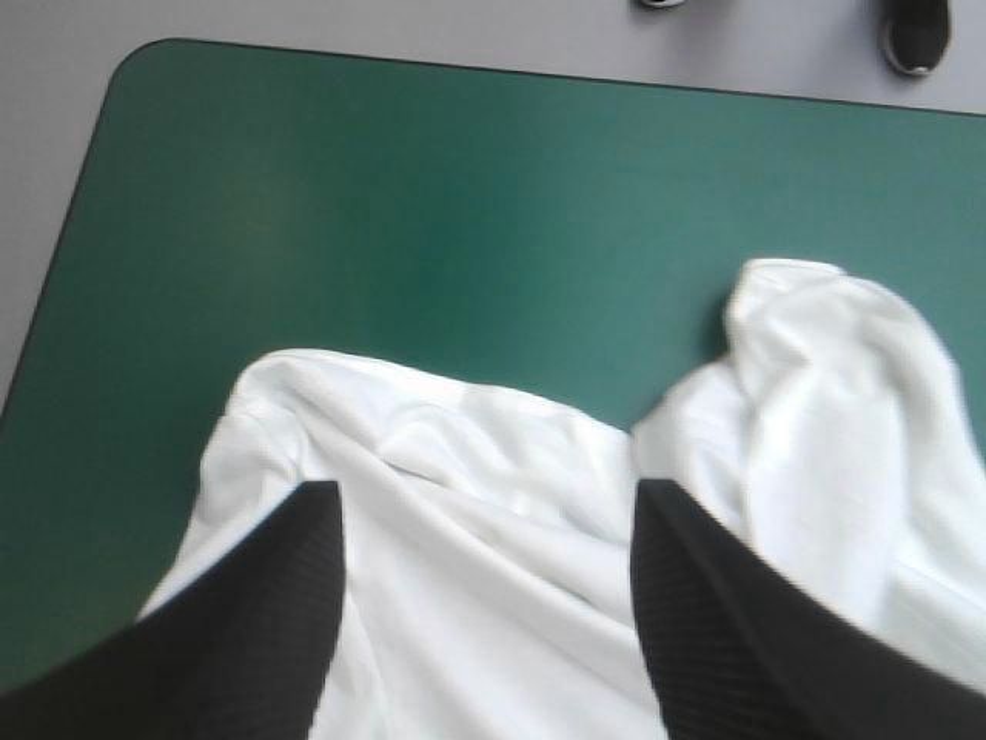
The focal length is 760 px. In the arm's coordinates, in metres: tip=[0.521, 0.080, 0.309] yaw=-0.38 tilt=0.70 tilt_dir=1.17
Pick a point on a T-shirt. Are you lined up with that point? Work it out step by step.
T-shirt: pixel (509, 524)
Where the gripper would land if it went straight down: (489, 572)
Offset right in the picture ≈ 0.009 m
Offset up in the picture ≈ 0.019 m
Picture right, in the arm's axes = (cos(yaw), sin(yaw)) = (cos(-0.38), sin(-0.38)) = (0.929, -0.371)
Picture up, in the arm's axes = (-sin(yaw), cos(yaw)) = (0.371, 0.929)
Move = offset right × picture right + offset up × picture up = 0.009 × (0.929, -0.371) + 0.019 × (0.371, 0.929) = (0.015, 0.014) m
New position = tip + move = (0.521, 0.080) + (0.015, 0.014) = (0.536, 0.094) m
Length of the move = √(0.015² + 0.014²) = 0.021 m
Lined up (within 0.02 m)? 0.021 ≥ 0.02, so no
